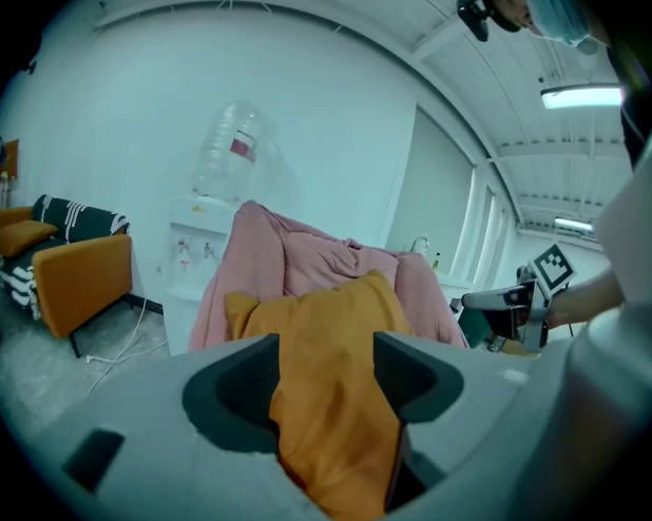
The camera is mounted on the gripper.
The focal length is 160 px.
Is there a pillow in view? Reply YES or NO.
YES.
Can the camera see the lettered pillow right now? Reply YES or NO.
NO.
